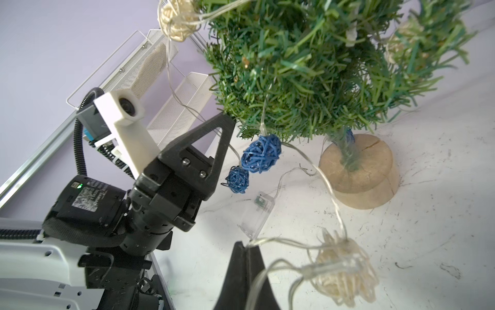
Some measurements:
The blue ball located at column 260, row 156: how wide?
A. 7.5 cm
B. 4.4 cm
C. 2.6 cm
C
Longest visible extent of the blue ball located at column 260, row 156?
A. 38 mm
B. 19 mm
A
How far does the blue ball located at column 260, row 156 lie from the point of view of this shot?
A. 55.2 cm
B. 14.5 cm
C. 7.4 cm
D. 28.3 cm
B
